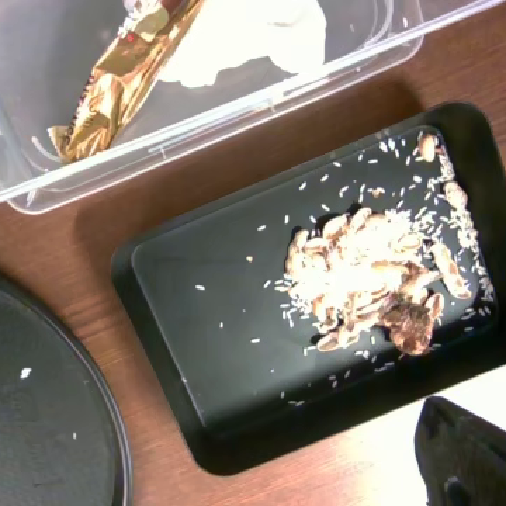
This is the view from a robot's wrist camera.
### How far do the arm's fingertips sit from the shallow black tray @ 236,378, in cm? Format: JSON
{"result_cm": 27.0}

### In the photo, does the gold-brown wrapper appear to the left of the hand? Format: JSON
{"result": true}

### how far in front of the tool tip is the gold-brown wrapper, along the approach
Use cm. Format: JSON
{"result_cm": 23.3}

